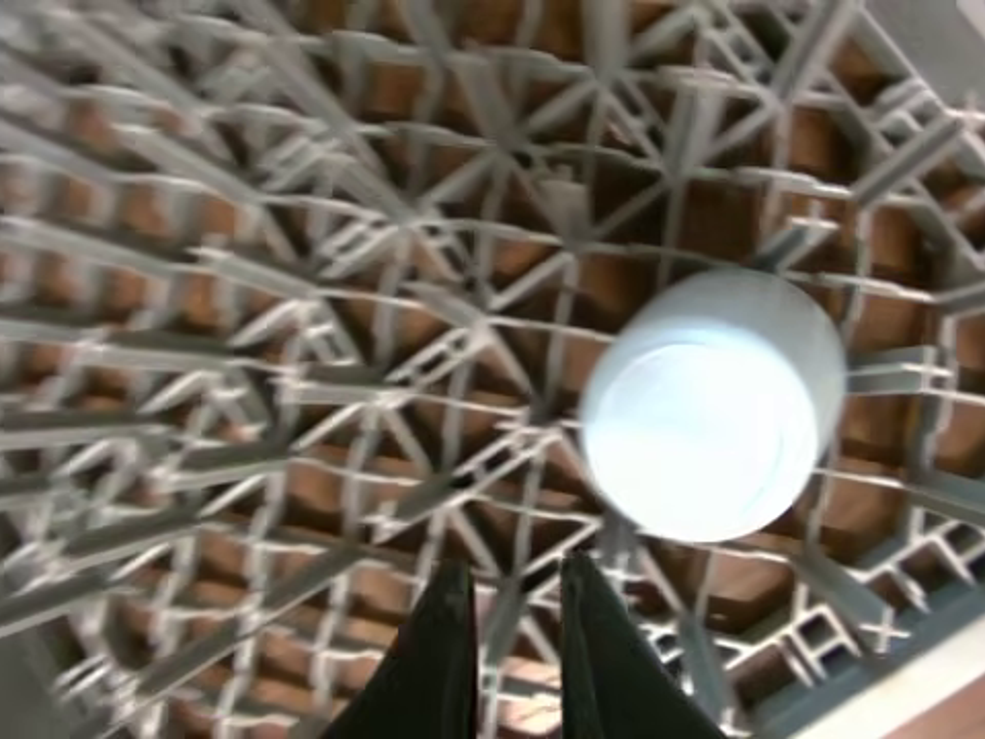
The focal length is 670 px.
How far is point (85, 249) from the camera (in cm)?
26.0
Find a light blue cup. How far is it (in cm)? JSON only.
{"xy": [713, 403], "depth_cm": 15.8}
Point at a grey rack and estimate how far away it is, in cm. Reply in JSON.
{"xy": [183, 247], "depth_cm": 31.1}
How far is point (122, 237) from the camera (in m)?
0.276
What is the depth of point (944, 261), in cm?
26.7
